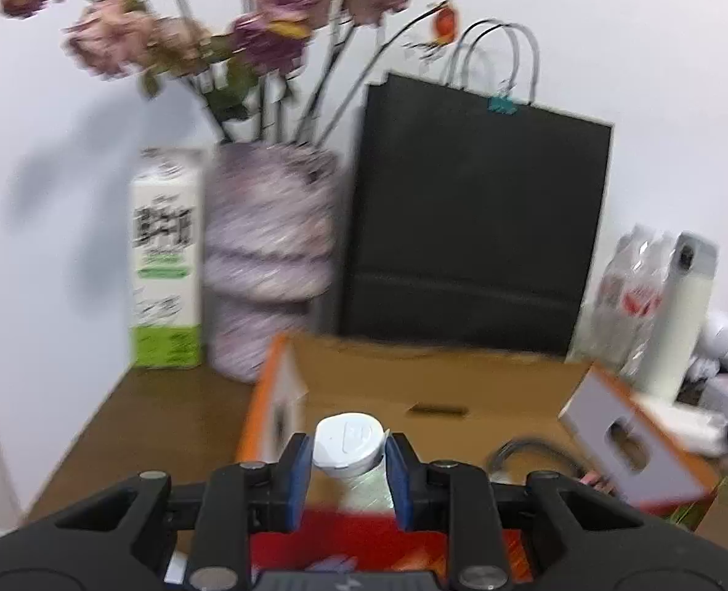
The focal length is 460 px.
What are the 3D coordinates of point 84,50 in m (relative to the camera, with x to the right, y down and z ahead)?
(-0.201, -0.184, 0.256)

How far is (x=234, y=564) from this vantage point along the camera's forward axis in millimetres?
60

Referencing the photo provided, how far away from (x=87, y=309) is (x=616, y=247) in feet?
2.429

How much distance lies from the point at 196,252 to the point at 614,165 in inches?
21.40

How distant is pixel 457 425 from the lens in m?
0.434

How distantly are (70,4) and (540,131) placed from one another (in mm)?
603

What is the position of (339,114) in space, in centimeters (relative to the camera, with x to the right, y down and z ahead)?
(-2.8, -21.1, 50.8)

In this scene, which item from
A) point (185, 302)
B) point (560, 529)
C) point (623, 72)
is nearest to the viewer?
point (560, 529)

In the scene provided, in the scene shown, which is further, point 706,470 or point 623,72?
point 623,72

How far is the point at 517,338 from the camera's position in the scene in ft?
1.569

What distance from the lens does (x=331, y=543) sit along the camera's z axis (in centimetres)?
21.3

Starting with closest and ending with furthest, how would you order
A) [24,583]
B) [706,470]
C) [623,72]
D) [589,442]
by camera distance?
[24,583] < [706,470] < [589,442] < [623,72]

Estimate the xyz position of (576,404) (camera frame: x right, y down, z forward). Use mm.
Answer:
(230, 113, 447)

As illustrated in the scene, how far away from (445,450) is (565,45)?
0.518 meters

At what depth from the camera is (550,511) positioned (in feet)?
0.253

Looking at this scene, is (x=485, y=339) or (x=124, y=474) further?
(x=485, y=339)

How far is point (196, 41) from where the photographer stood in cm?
35.4

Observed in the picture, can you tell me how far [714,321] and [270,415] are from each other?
2.234 ft

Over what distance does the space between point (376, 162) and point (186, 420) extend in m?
0.295

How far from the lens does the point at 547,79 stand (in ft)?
1.678

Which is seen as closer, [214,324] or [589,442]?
[589,442]

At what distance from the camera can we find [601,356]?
1.665 feet

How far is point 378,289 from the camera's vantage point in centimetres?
45.2
